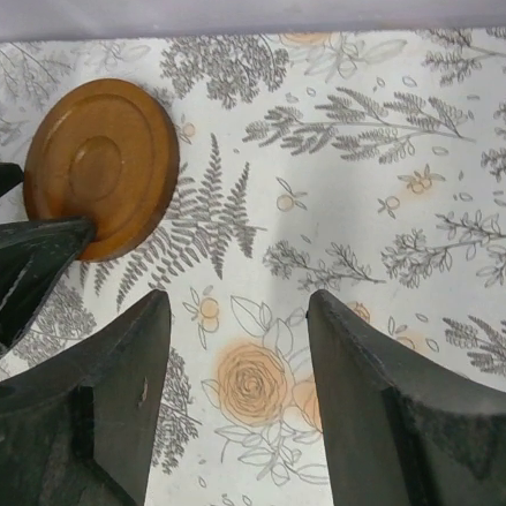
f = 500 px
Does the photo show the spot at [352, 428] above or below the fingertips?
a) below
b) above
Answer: a
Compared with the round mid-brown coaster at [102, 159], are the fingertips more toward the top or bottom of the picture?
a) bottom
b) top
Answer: a
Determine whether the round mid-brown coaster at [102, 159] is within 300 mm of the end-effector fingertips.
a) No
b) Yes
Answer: b
